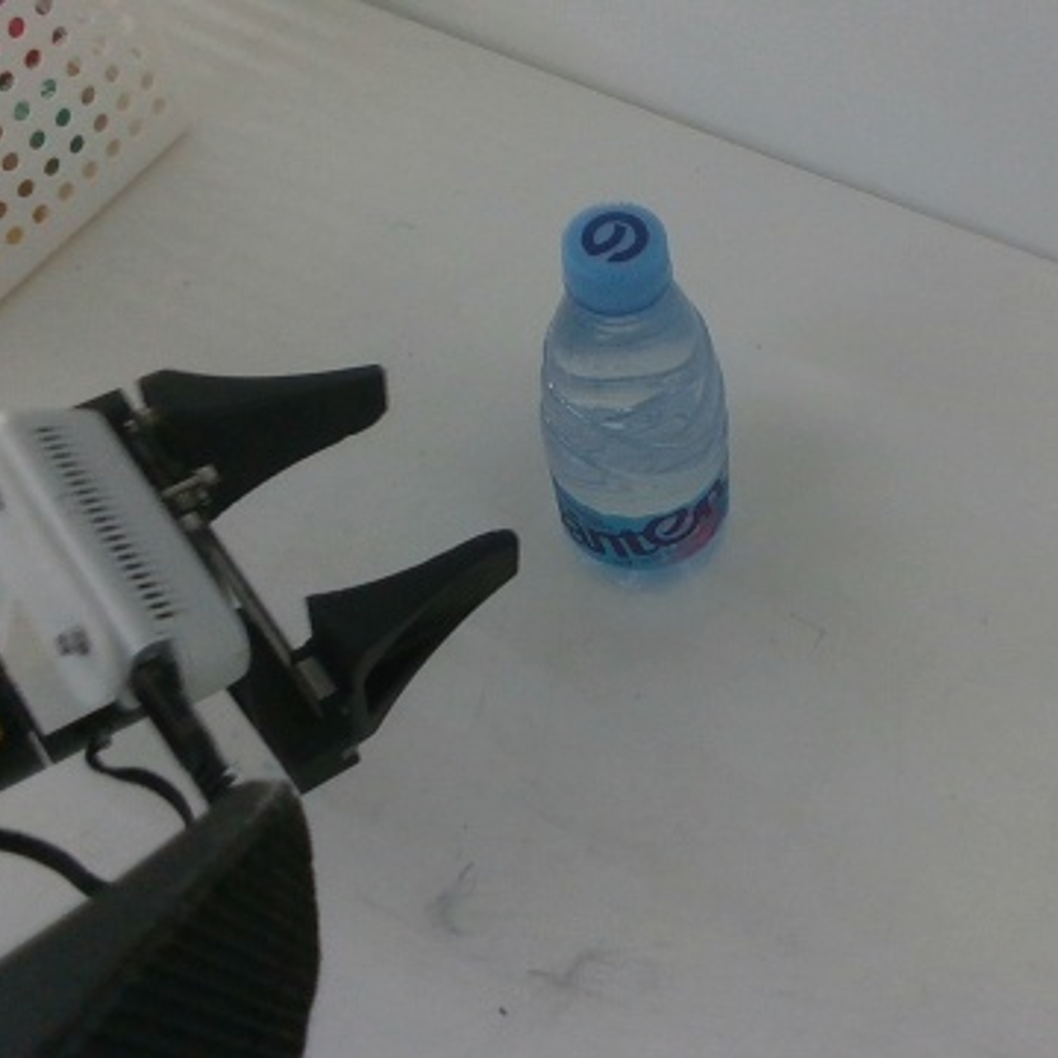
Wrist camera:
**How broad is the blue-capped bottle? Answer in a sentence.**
The blue-capped bottle measures 2.3in across.

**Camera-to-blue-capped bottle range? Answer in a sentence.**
The camera sees the blue-capped bottle at a depth of 16.0in.

